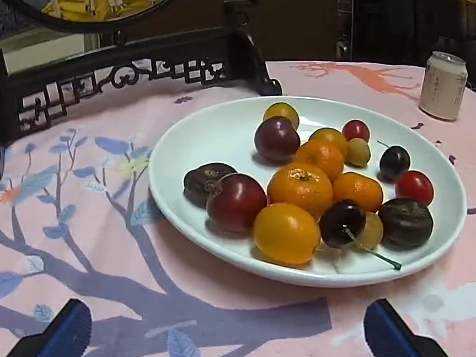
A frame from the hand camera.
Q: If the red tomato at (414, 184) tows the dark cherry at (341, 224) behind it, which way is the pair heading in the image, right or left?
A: Right.
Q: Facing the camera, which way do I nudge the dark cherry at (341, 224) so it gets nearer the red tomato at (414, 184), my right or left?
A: Left.
